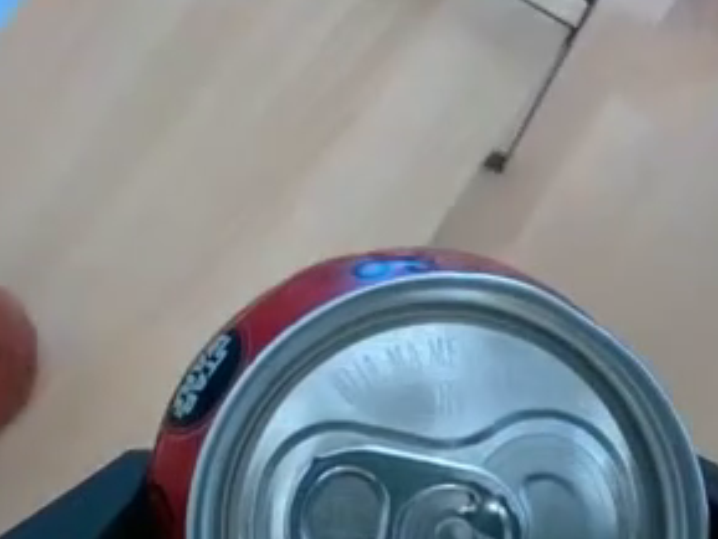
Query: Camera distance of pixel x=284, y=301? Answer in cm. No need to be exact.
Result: 9 centimetres
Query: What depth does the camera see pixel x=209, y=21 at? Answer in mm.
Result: 331 millimetres
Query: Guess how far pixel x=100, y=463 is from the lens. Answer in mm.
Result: 284 millimetres
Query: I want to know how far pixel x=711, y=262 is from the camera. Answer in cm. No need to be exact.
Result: 47 centimetres
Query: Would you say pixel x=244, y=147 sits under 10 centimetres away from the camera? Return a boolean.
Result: false
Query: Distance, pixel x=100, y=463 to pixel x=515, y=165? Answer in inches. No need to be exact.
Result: 12 inches
